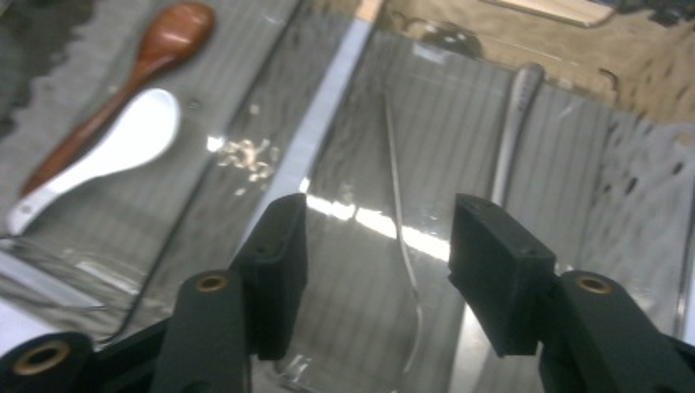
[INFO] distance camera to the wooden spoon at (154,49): 9.7 inches
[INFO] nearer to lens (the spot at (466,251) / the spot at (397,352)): the spot at (466,251)
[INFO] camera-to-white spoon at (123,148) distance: 8.9 inches
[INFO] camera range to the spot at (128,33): 10.3 inches
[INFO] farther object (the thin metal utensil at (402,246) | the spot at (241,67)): the spot at (241,67)
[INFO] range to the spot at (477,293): 3.4 inches
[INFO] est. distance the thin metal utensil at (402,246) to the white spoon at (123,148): 7.3 inches
